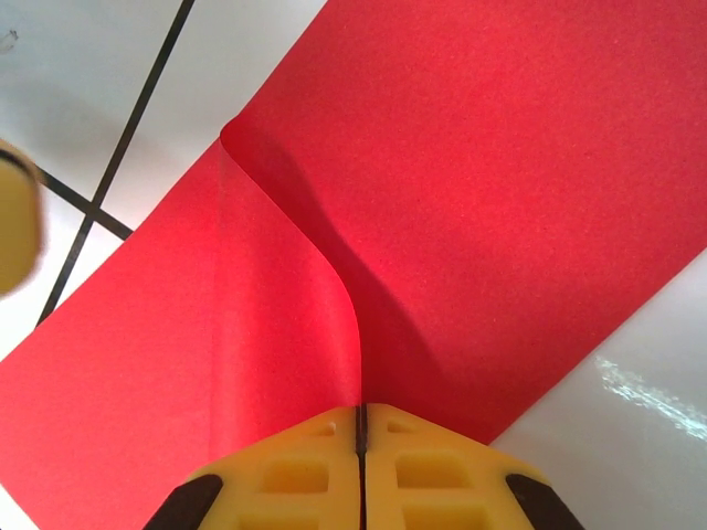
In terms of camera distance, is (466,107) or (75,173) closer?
(466,107)

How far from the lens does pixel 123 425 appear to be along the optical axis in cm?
11.8

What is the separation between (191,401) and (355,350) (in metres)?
0.046

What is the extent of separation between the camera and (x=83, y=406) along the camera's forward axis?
0.404 feet

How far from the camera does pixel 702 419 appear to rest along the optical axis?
0.077m

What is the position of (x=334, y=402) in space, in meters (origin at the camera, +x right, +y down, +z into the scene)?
(-0.004, 0.029, 0.096)

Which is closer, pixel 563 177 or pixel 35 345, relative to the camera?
pixel 563 177

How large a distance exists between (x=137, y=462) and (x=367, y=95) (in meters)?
0.111

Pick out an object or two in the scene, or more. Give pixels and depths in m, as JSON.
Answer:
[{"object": "paper", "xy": [475, 199], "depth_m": 0.090}]

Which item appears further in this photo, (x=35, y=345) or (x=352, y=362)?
(x=35, y=345)

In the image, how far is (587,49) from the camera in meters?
0.086

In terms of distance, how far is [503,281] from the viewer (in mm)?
88

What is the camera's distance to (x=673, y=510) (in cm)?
7.8

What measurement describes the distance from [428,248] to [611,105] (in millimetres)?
45

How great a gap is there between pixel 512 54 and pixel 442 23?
0.017m

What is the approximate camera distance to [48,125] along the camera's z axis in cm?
13.5

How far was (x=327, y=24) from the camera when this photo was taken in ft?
0.344

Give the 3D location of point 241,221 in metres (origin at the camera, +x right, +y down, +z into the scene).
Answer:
(-0.027, -0.012, 0.106)
